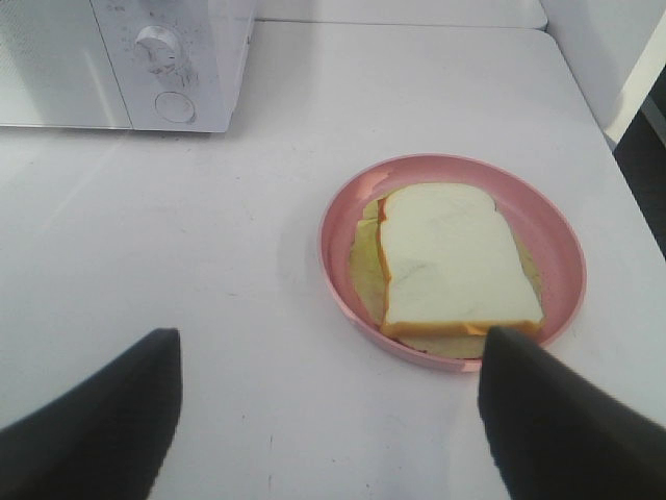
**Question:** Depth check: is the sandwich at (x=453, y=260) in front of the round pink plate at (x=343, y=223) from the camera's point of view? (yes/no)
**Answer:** yes

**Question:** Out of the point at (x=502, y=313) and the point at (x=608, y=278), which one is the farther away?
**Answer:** That would be the point at (x=608, y=278).

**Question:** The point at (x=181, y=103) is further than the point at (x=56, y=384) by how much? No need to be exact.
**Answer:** Around 5 inches, I think.

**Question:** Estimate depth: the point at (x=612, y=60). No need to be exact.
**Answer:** Around 22 inches.

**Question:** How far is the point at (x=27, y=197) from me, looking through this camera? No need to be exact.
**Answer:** About 19 inches.

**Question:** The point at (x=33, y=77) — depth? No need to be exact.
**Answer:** That's 19 inches.

